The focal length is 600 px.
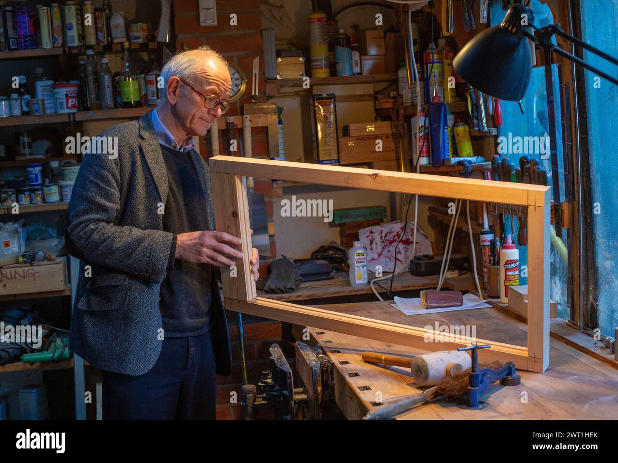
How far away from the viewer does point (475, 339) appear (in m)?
1.66

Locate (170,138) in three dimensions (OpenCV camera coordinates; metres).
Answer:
(-0.40, -0.27, 1.76)

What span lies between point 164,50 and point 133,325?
177 cm

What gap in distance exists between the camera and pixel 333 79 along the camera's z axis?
3.01m

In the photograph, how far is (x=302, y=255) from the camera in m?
3.31

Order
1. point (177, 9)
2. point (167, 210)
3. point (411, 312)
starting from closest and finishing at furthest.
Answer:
point (167, 210)
point (411, 312)
point (177, 9)

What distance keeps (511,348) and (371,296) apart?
54.9 inches

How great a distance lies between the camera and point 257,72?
2.86 m

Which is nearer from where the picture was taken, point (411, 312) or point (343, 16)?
point (411, 312)

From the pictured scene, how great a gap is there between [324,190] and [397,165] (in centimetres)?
42

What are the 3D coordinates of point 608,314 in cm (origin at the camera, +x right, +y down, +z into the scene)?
(90, 25, 181)

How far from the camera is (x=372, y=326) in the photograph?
1.73m

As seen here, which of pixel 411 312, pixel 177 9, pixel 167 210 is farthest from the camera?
pixel 177 9

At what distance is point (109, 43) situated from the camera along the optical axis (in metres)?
3.02

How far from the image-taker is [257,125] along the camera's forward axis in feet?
9.37

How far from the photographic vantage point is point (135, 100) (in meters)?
2.90

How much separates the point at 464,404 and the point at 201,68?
1109 mm

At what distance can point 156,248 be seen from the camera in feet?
5.15

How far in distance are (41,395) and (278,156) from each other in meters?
1.75

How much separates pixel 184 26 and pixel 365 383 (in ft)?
6.56

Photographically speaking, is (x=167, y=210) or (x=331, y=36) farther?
(x=331, y=36)

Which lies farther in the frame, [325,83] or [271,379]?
[325,83]
